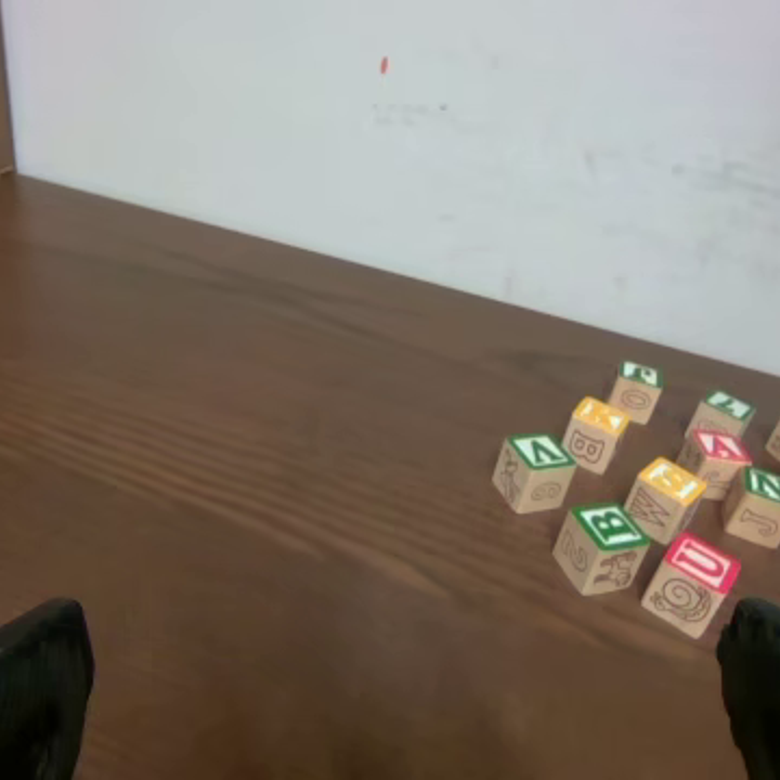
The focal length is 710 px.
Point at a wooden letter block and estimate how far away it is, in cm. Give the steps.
Pixel: (694, 577)
Edges: (670, 620), (711, 548)
Apparent size = sqrt((711 - 670)^2 + (620 - 548)^2) = 83 px
Actual size: about 3.9 cm
Depth = focal length * actual size / apparent size = 710 * 3.9 / 83 = 33.4 cm
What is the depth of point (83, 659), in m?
0.10
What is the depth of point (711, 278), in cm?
57.2
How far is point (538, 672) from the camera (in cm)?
29.6
